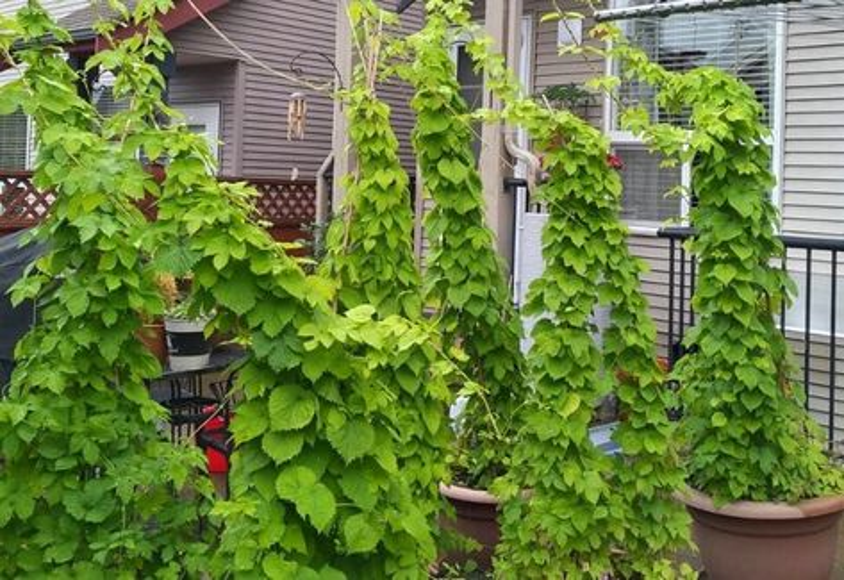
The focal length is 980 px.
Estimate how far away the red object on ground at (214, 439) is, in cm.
512.1
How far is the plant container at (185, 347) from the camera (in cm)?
481.2
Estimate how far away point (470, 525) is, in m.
4.043
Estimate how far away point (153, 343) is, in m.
4.803
